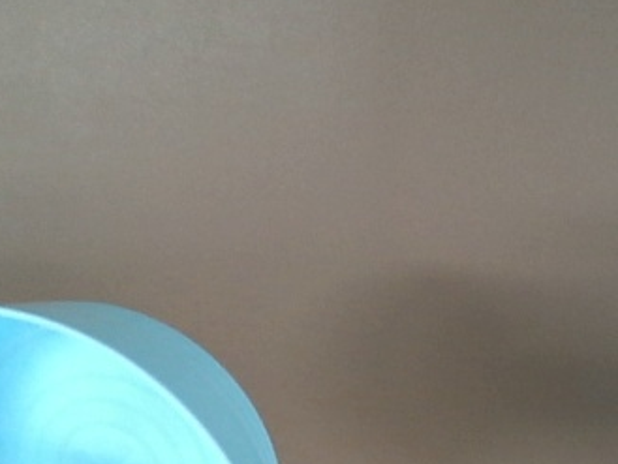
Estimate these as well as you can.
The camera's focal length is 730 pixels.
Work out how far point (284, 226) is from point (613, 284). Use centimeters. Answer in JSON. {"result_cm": 19.5}
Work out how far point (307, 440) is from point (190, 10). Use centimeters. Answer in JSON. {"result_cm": 27.2}
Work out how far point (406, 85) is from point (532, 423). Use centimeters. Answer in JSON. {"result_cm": 21.7}
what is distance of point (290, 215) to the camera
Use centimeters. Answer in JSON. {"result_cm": 44.1}
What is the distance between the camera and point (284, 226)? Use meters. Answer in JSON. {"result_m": 0.443}
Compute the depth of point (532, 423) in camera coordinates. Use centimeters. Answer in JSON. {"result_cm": 43.6}
